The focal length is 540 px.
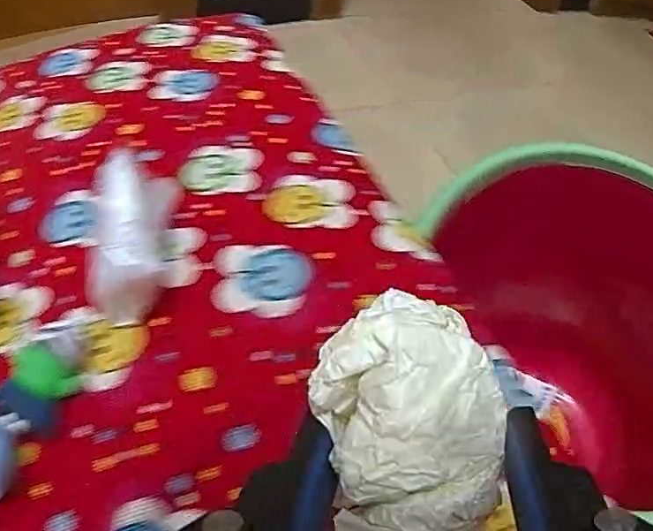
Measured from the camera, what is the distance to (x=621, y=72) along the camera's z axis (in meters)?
1.554

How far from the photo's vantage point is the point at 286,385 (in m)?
0.192

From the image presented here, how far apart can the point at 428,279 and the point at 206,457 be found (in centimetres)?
11.6

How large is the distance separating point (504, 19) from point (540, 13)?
0.723ft

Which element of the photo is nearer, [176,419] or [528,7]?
[176,419]

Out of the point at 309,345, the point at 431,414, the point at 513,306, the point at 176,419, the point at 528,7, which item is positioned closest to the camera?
the point at 431,414

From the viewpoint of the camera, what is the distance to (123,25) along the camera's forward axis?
1.483 meters

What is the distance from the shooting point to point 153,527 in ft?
0.516

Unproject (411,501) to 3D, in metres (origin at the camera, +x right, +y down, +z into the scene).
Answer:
(0.015, 0.046, 0.098)

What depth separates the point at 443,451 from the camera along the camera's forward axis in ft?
0.323

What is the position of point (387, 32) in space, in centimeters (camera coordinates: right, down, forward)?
(16.3, -70.4, 153.0)

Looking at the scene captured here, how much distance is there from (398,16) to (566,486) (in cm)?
175.2

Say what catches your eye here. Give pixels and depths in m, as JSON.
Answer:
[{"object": "crumpled paper ball", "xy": [411, 405], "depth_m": 0.100}]

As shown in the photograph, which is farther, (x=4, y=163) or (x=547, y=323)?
(x=547, y=323)

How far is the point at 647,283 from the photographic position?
35.1 cm

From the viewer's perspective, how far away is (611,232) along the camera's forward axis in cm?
34.5

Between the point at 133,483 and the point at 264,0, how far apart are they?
153.1cm

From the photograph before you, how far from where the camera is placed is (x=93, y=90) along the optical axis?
0.311 metres
